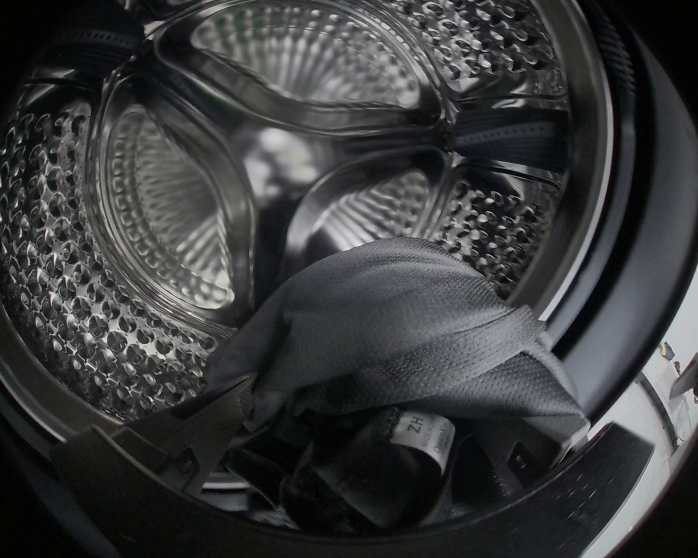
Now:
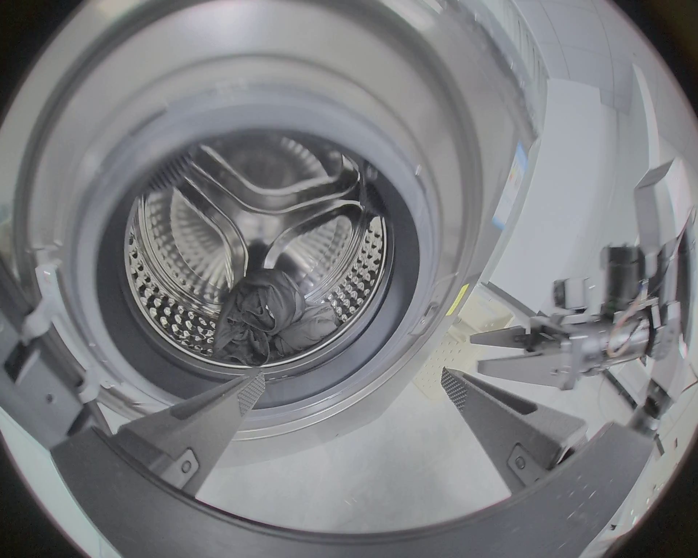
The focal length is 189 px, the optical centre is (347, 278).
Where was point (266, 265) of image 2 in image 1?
[291, 243]
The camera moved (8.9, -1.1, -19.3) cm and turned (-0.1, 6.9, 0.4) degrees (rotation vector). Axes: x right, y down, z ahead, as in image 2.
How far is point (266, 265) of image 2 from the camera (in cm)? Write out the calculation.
In image 1: (291, 243)
Lens distortion: small
Corrected for the turn = (291, 243) rotated by (0.1, -6.9, -0.4) degrees = (265, 242)
Parallax in y = 242 - 265 = -23 px
Pixels from centre = 242 - 278 = -36 px
Depth = (focal length · move down - pixels from centre · move ahead) / parallax = (189 · (-1.1) - (-36) · (-19.3)) / (-23) = (-207.9 - 694.8) / (-23) = -902.7 / (-23) = 39.2 cm
